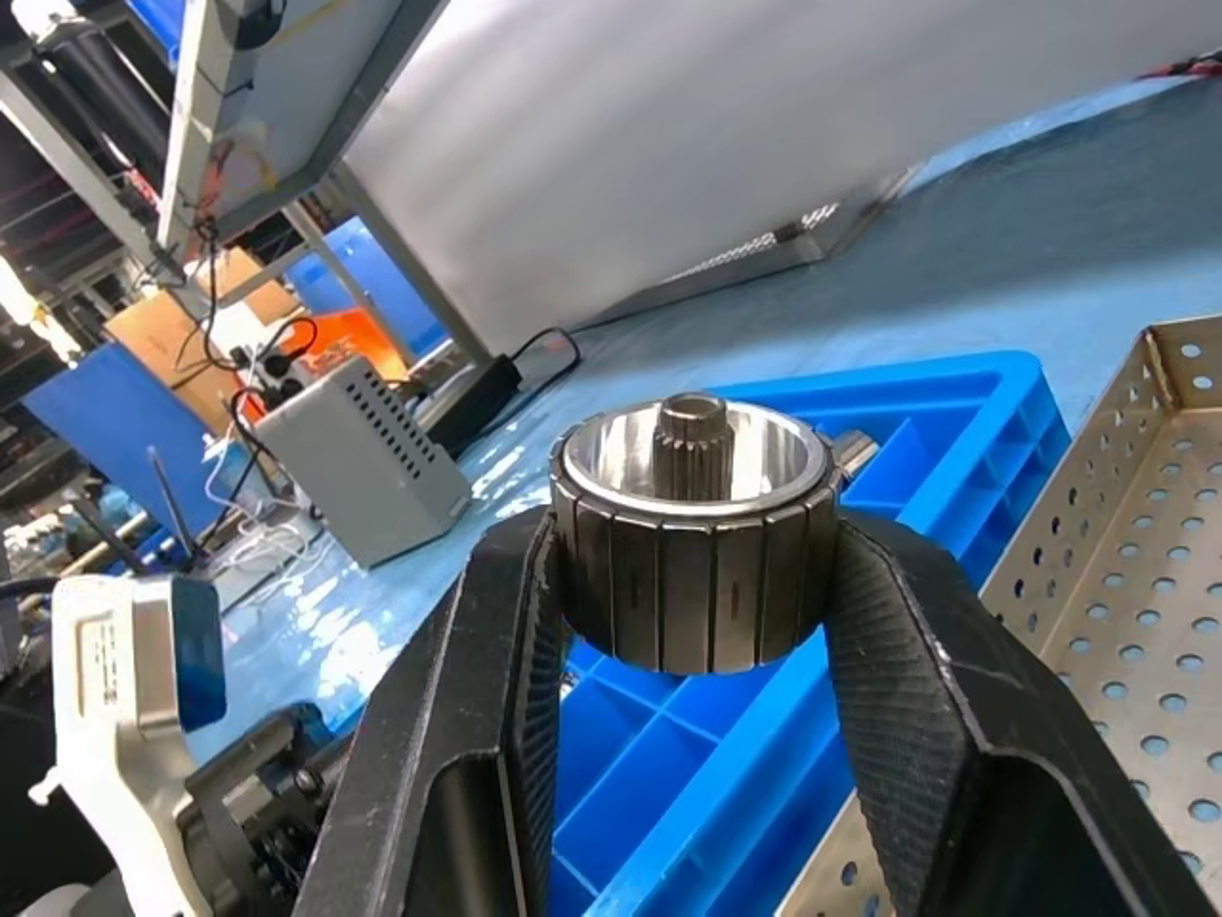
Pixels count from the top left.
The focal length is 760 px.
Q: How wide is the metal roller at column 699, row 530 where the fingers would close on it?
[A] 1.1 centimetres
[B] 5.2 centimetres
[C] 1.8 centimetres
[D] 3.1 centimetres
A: [D] 3.1 centimetres
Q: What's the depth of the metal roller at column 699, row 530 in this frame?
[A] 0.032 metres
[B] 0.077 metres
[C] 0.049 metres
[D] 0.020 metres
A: [B] 0.077 metres
